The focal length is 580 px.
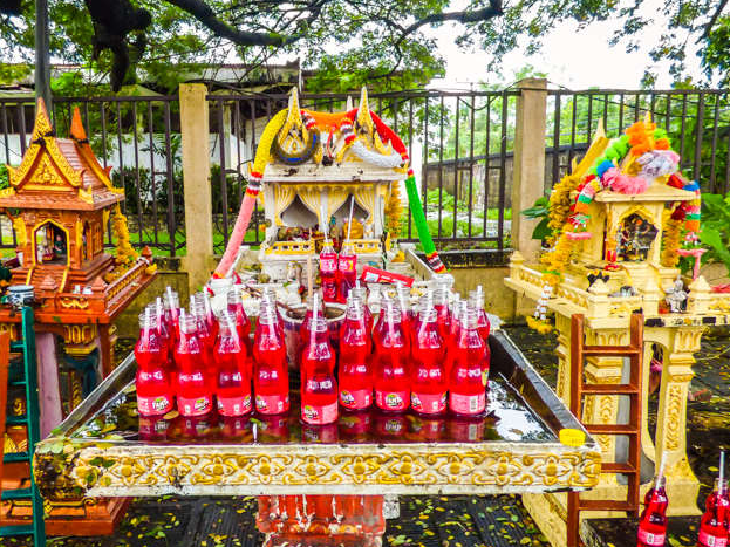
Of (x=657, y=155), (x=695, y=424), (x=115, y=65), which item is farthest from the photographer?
(x=115, y=65)

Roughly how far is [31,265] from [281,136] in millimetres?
1989

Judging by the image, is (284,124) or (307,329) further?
(284,124)

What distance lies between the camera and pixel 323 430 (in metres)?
2.12

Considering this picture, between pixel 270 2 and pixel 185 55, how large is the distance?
5.24 ft

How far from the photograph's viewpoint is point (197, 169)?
772 cm

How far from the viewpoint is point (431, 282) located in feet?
11.2

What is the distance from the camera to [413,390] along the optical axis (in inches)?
89.0

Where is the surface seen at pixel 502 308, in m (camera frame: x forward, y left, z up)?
(8.50, -1.98, -0.52)

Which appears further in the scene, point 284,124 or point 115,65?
point 115,65

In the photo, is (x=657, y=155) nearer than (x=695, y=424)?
Yes

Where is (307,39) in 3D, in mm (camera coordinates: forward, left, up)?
(10298, 998, 4039)

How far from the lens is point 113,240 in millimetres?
7484

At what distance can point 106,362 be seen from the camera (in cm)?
424

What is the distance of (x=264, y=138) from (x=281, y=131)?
207mm

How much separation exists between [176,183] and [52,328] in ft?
20.8

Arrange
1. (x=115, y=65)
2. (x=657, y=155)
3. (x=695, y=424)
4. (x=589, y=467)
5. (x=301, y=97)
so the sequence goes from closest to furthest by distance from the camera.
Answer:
(x=589, y=467)
(x=657, y=155)
(x=695, y=424)
(x=301, y=97)
(x=115, y=65)

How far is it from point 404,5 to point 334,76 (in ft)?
5.91

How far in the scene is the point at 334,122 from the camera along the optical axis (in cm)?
423

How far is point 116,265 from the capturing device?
15.8ft

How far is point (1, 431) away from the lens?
2.90 meters

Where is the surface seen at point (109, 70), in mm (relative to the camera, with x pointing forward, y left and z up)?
(9588, 4154, 3284)

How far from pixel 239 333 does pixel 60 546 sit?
2453 mm
